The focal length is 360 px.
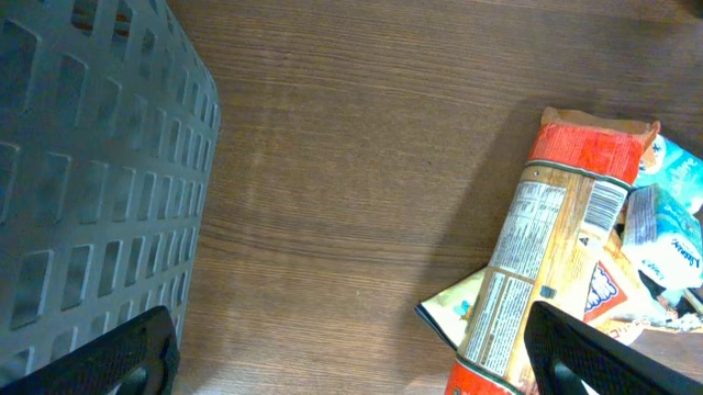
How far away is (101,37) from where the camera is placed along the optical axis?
15.0 cm

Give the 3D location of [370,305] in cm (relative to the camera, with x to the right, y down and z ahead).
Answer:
(1.7, 10.2, 33.9)

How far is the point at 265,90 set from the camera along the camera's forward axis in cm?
34.9

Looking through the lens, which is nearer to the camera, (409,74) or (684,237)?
(684,237)

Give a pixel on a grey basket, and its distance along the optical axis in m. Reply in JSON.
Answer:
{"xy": [89, 165], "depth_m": 0.155}

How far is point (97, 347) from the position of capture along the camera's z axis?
71 mm

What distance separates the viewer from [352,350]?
337mm

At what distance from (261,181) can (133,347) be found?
27.2 centimetres

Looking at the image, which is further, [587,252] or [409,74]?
[409,74]

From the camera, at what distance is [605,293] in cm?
29.1

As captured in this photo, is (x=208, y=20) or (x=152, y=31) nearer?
(x=152, y=31)

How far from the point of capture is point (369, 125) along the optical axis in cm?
34.7

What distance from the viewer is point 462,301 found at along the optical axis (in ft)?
1.08

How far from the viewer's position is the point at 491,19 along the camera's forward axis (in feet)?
1.16

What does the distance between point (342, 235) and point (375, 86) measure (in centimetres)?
14.9

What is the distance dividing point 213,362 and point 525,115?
1.259ft

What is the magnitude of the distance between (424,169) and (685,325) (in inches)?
9.51

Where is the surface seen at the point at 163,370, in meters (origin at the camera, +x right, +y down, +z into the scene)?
(-0.049, 0.045, 0.091)
